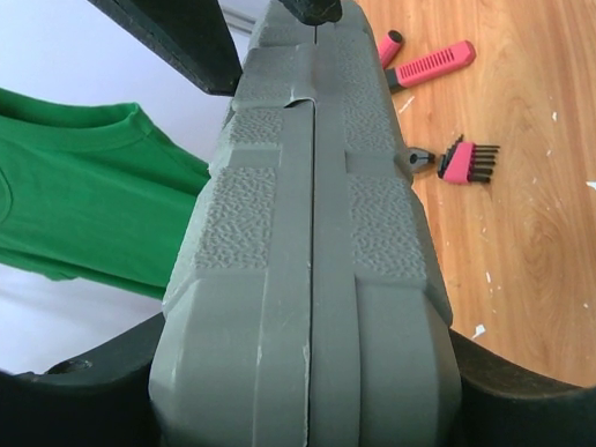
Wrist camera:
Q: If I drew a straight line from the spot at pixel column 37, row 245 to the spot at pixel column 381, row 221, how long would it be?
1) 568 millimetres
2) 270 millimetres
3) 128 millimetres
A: 1
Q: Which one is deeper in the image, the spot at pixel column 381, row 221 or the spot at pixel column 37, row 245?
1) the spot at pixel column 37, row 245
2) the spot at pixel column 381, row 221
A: 1
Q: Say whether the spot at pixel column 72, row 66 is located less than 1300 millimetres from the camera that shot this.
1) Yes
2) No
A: 1
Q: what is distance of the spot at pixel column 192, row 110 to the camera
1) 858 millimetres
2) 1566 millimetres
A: 1
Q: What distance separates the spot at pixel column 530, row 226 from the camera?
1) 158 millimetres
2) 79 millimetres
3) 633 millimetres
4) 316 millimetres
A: 4
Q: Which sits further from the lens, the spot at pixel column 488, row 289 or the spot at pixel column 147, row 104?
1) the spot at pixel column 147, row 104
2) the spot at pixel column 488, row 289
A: 1
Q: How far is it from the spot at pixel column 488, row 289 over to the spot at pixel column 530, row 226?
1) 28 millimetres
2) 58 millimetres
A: 2
